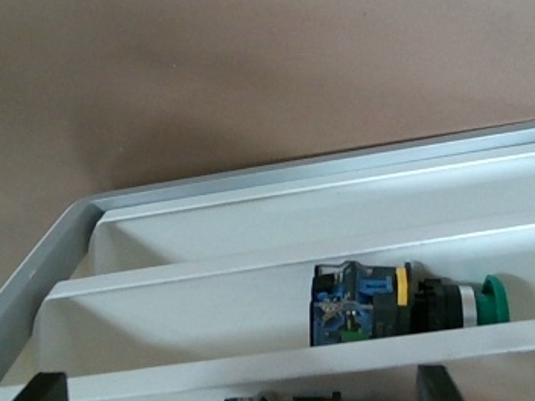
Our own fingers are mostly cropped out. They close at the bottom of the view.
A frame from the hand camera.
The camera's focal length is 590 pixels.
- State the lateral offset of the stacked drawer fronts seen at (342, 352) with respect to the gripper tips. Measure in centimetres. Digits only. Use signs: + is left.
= -2.9
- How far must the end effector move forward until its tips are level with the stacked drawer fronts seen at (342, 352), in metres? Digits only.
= 0.024
